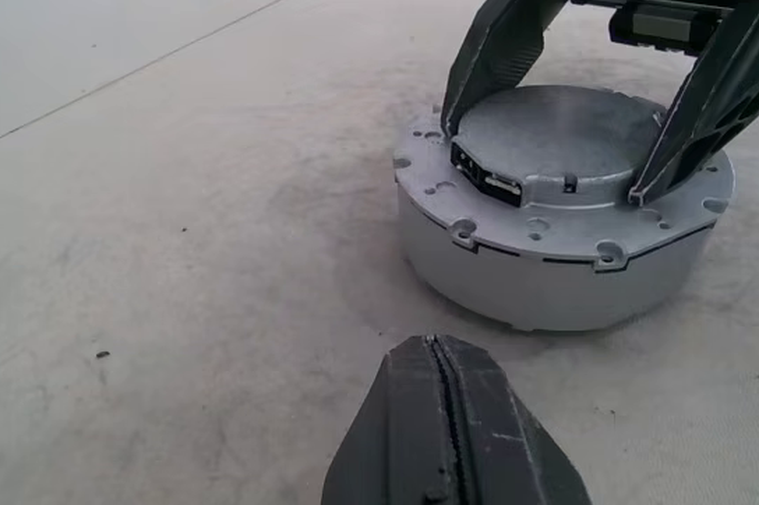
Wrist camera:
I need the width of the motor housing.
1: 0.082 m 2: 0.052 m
1
